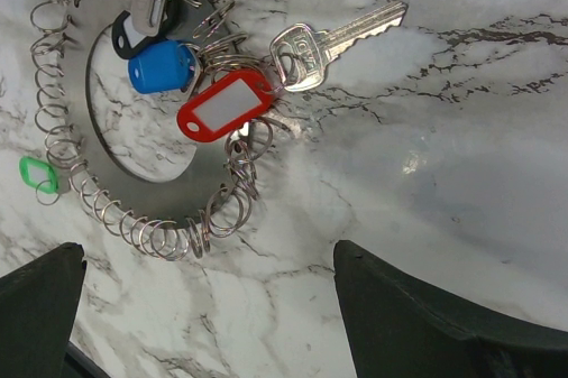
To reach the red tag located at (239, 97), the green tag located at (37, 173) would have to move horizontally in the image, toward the right.
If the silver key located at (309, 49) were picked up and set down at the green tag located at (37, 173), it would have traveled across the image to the left.
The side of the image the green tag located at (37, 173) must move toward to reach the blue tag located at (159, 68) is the right.
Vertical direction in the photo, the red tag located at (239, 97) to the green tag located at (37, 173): down.
